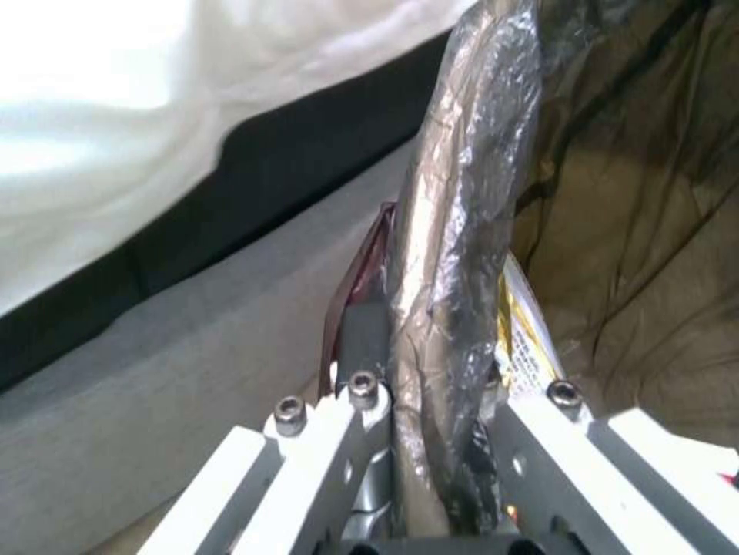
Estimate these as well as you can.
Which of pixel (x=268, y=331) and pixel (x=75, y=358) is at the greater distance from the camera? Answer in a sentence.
Pixel (x=268, y=331) sits farther back.
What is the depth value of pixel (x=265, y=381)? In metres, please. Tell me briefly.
Roughly 0.410 m from the viewpoint.
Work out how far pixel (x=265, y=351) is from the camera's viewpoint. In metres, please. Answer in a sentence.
Its depth is about 0.384 m.
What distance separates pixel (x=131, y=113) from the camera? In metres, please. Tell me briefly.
Estimated at 0.165 m.
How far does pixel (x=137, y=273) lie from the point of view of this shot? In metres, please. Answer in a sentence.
I'd say 0.285 m.
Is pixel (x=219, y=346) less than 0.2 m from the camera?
nope
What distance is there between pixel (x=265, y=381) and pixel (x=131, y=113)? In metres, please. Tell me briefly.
Looks like 0.282 m.
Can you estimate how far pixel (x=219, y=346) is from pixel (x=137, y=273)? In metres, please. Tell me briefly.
0.081 m or so.
